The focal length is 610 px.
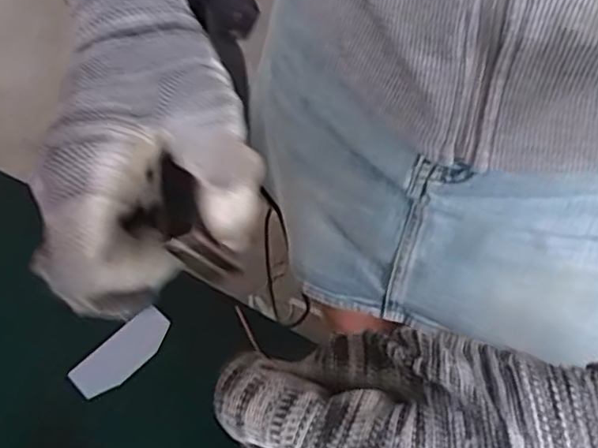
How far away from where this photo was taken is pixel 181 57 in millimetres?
210

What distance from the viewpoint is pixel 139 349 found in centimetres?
40.0

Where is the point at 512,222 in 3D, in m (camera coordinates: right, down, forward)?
(0.133, -0.002, 0.390)

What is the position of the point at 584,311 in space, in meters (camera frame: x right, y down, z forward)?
(0.204, 0.062, 0.450)

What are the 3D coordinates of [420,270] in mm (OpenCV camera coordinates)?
(92, 36, 474)

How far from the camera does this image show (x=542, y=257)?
41.7 centimetres

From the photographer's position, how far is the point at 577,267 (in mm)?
416

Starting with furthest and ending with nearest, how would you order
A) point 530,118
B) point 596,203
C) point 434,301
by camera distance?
point 434,301, point 596,203, point 530,118

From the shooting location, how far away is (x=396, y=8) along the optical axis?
0.975 feet

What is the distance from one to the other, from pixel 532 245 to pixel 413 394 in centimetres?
26.7

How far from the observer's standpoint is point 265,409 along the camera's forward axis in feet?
0.54

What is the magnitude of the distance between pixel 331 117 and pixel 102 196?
244mm

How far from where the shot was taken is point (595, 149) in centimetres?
32.4

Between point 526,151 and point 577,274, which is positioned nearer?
point 526,151

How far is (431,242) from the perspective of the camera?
1.458 feet

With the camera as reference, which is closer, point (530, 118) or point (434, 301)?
point (530, 118)

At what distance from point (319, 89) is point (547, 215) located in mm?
163

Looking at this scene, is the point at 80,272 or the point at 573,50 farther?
the point at 573,50

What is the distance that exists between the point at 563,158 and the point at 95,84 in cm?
24.9

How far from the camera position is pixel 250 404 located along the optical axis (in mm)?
166

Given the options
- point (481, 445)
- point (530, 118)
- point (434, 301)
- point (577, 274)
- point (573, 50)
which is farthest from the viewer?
point (434, 301)

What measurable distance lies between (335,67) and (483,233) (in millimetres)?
150

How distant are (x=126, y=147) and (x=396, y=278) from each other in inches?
12.99
